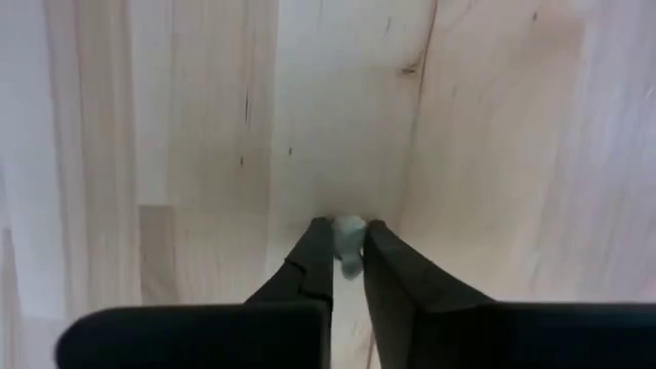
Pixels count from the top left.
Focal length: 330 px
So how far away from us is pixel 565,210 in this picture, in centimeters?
10.4 cm
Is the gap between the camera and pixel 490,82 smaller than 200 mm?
Yes
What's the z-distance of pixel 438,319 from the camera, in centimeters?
5.4 cm
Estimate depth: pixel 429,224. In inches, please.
4.2 in
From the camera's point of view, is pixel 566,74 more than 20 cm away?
No
